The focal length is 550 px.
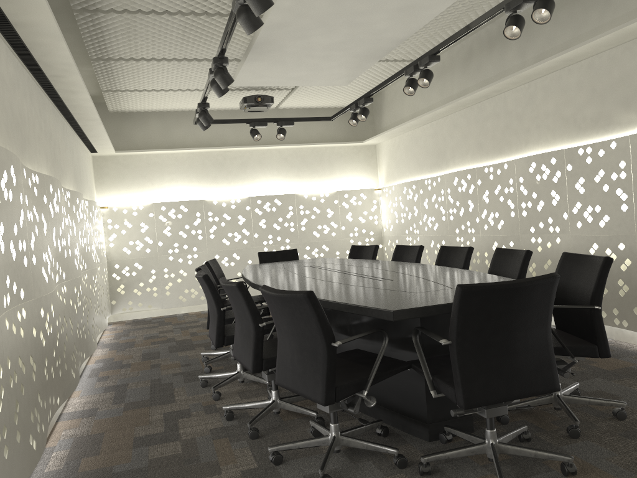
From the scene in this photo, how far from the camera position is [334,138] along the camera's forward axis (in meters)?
7.54

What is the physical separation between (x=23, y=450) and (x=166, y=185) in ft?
16.6

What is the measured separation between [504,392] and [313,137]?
19.2 ft

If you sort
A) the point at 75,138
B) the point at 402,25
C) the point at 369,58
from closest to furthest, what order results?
1. the point at 402,25
2. the point at 369,58
3. the point at 75,138

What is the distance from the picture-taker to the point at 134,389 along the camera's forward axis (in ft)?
12.0

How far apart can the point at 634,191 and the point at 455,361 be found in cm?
238

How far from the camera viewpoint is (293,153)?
24.2 feet

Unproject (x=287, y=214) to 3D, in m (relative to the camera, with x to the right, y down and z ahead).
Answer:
(-0.41, -0.32, 7.21)

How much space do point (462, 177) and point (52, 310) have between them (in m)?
3.97

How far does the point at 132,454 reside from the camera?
2.57 metres

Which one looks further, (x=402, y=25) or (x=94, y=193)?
(x=94, y=193)

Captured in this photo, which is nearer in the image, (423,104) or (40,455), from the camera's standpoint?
(40,455)

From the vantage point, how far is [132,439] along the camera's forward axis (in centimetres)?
277

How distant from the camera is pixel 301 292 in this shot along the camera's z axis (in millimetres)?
2091

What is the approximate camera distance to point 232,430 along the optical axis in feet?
9.12

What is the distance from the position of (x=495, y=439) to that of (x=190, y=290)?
17.2ft

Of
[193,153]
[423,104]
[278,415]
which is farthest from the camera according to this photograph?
[193,153]

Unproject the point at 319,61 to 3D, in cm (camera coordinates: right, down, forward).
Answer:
(1, -127, 395)

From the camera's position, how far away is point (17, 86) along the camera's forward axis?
2943 mm

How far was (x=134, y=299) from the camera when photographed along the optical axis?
21.9ft

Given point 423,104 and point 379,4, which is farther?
point 423,104

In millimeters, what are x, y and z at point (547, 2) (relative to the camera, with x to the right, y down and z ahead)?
(1090, -1123, 2624)

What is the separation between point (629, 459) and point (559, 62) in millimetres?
2886
